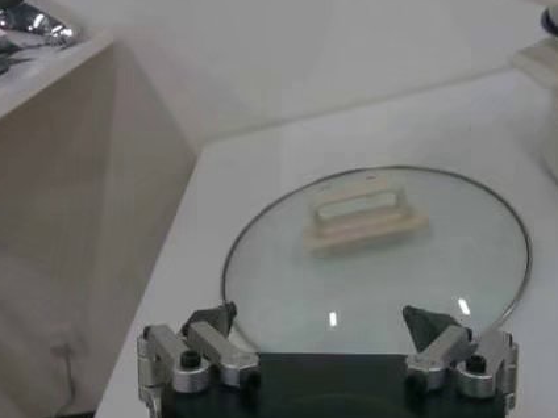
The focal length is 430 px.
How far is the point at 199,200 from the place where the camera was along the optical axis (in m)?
0.578

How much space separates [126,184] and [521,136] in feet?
2.096

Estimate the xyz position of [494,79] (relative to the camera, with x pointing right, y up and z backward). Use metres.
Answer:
(0.326, 0.196, -0.633)

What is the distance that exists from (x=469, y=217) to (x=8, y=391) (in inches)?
49.10

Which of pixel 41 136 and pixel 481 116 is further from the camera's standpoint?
pixel 41 136

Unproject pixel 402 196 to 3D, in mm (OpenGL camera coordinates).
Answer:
(109, 11, -375)

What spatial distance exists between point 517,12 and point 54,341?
1141 millimetres

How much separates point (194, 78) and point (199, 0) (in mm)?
114

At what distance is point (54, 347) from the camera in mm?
1054

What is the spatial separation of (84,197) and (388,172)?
57.9cm

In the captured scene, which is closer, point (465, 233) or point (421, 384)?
point (421, 384)

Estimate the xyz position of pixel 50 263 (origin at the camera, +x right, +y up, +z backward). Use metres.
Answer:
(-0.464, -0.111, -0.907)

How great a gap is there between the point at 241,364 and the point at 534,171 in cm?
40.3

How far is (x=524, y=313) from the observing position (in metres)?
0.304

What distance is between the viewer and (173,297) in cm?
43.1

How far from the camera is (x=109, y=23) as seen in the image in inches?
25.35

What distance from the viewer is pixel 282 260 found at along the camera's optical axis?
42.4 centimetres

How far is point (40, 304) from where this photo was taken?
97.3 cm

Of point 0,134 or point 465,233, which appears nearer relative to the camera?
point 465,233

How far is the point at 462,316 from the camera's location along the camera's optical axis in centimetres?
31.6

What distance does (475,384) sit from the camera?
141mm

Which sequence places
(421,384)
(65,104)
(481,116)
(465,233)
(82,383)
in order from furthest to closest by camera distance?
(82,383) → (65,104) → (481,116) → (465,233) → (421,384)

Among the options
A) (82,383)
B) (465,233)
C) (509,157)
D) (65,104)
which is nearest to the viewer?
(465,233)
